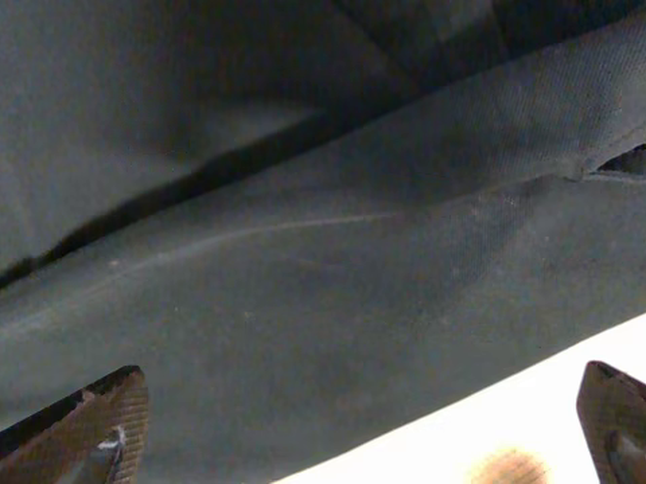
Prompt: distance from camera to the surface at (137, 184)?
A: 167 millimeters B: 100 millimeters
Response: A

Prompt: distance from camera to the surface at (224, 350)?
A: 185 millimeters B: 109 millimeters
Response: A

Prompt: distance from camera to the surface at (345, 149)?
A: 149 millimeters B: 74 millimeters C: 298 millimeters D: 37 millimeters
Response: A

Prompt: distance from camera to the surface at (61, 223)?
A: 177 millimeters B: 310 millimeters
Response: A

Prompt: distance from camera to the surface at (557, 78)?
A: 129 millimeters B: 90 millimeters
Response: A

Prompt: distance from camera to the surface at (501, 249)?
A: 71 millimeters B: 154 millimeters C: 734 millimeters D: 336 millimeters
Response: B

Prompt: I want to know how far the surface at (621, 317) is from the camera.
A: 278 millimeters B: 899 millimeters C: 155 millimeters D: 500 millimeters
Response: C

